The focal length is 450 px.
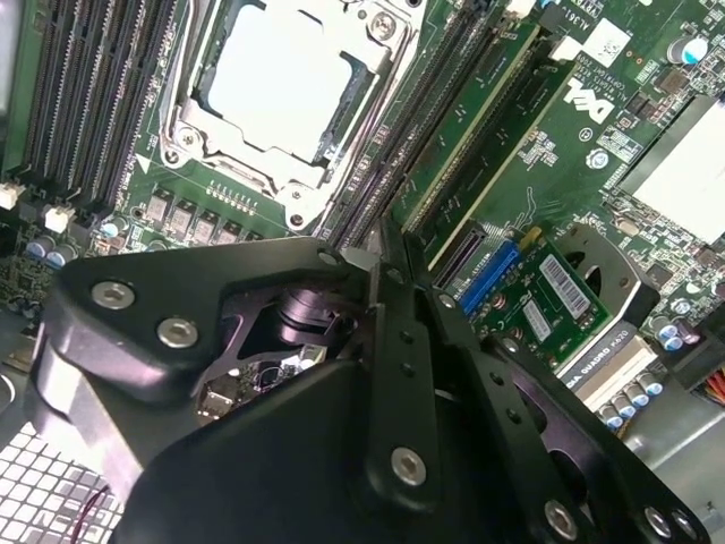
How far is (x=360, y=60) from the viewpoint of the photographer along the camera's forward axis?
157mm

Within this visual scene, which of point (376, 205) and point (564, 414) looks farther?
point (376, 205)

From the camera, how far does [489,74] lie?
15.1 cm

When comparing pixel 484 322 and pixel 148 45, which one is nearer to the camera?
pixel 148 45

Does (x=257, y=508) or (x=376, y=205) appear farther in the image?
(x=376, y=205)

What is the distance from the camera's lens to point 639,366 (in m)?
0.209

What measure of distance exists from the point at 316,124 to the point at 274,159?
2.2cm

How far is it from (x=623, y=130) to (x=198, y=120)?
0.162 meters

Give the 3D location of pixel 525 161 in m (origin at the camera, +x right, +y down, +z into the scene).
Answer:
(0.066, -0.043, 0.178)

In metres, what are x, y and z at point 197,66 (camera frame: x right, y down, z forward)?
(-0.059, -0.073, 0.160)

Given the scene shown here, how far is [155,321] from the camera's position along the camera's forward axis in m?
0.072

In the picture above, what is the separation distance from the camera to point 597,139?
173mm

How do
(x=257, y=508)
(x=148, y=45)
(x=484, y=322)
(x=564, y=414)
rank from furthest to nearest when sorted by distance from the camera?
(x=484, y=322) → (x=148, y=45) → (x=564, y=414) → (x=257, y=508)

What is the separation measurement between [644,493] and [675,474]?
0.554 feet

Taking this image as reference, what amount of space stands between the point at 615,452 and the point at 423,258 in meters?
0.080

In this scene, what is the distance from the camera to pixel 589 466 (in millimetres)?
94

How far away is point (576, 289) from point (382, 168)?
85mm

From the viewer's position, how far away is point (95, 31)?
15.8cm

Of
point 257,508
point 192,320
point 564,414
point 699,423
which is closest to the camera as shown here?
point 257,508

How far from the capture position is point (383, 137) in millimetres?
174

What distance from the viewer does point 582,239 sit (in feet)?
0.520

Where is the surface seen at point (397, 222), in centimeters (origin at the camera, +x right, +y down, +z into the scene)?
(1.4, -1.8, 17.4)
